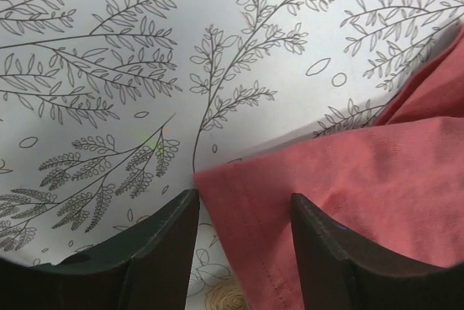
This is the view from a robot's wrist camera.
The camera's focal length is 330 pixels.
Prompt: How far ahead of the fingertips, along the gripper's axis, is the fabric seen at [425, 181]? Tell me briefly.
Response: Close to 0.8 cm.

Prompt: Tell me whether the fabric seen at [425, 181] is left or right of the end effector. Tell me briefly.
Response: Right!

